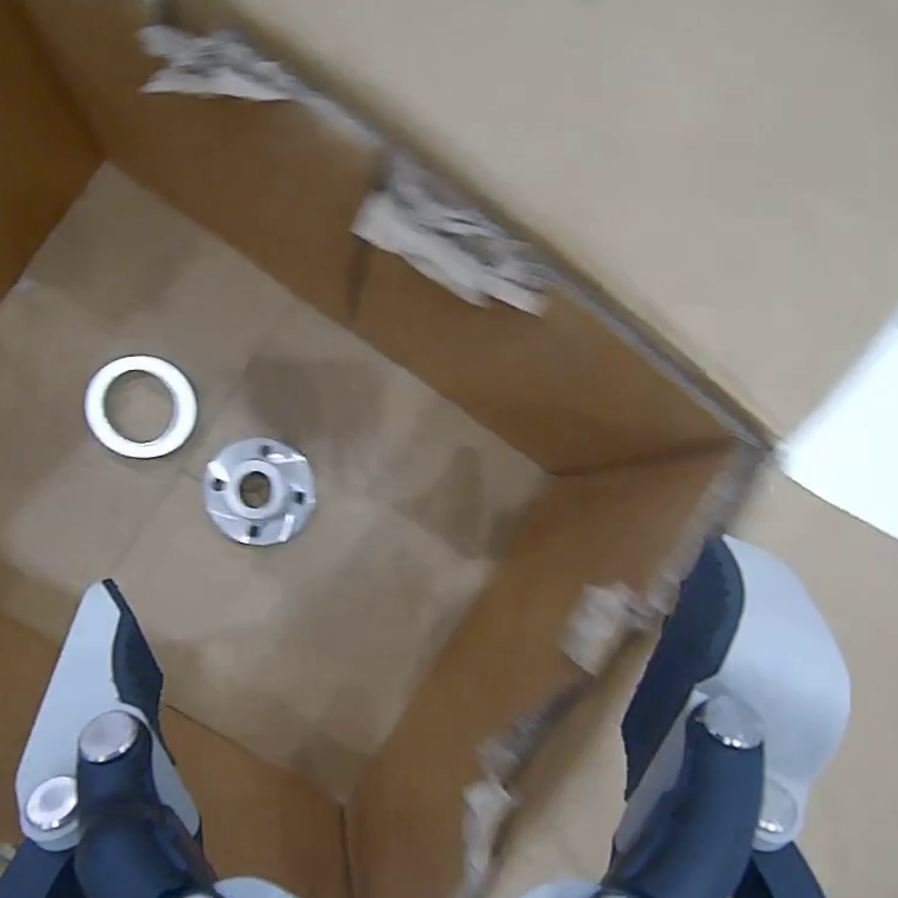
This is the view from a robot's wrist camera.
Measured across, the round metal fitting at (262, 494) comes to 0.055 metres.
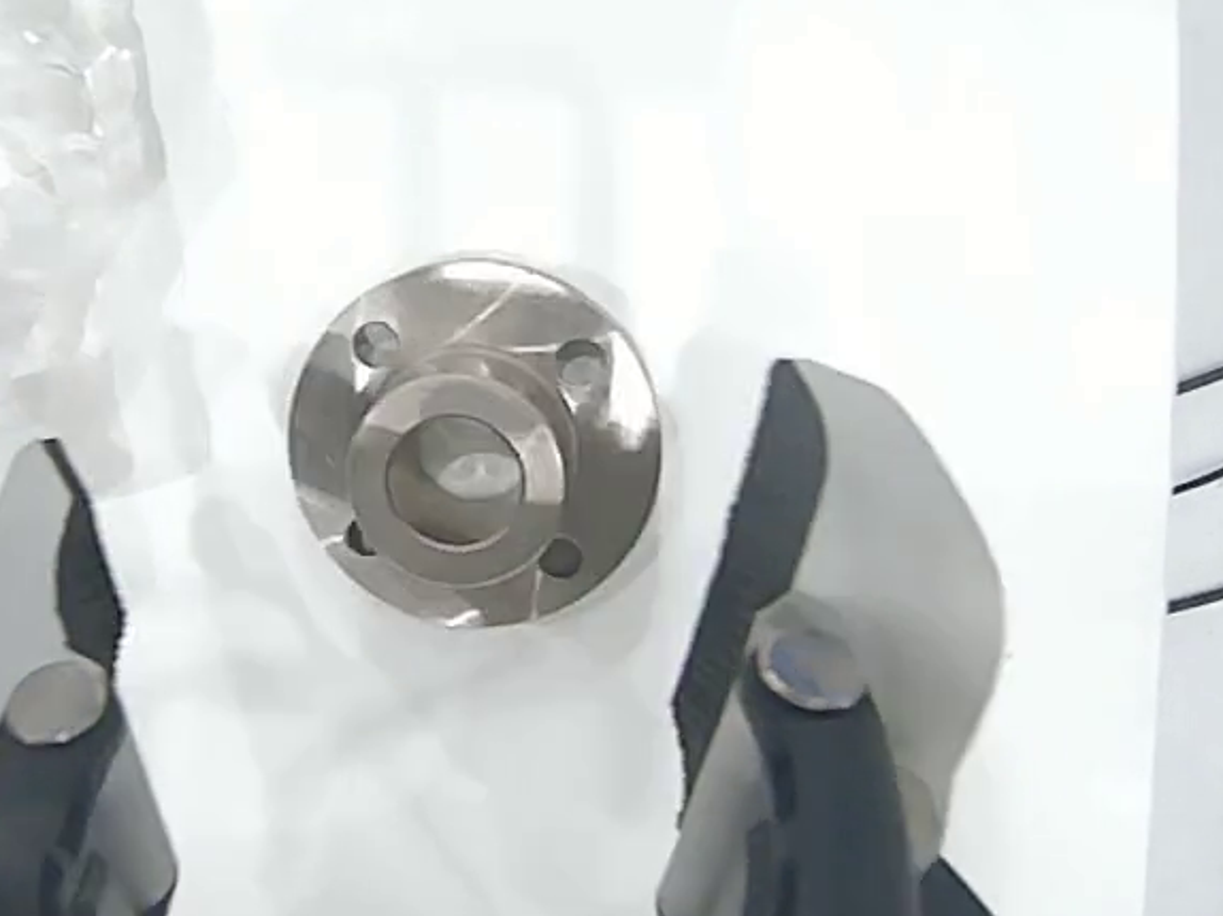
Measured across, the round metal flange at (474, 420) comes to 0.056 metres.
